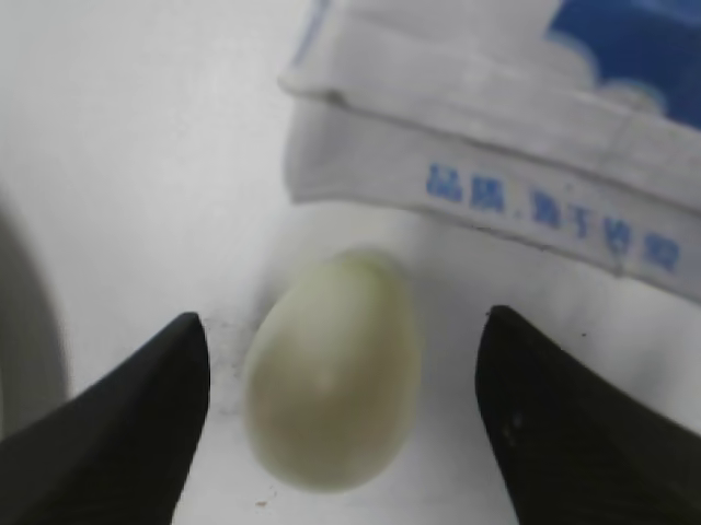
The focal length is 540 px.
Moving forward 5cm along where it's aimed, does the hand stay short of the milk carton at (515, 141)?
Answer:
no
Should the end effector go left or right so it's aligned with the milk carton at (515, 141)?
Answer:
Right, I think.
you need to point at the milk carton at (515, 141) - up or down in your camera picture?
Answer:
I'd say up.
